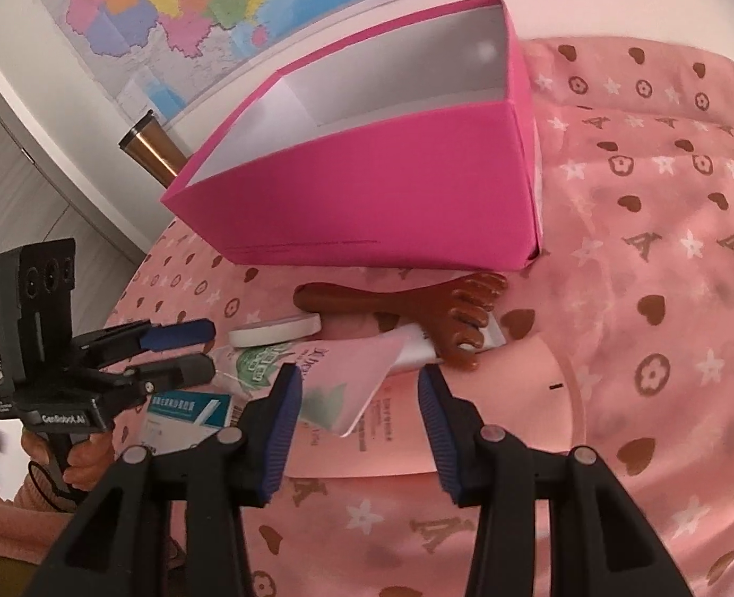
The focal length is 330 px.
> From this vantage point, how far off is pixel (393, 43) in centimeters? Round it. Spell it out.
twenty-seven centimetres
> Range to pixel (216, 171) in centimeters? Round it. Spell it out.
twenty-nine centimetres
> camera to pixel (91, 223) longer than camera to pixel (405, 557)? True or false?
true
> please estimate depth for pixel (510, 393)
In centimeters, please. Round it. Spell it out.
thirteen centimetres
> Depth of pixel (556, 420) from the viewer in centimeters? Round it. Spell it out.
twelve centimetres
